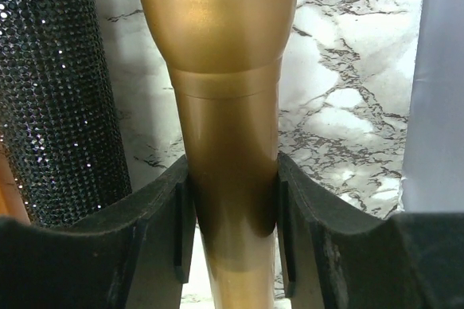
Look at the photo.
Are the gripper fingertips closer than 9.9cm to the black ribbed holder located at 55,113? yes
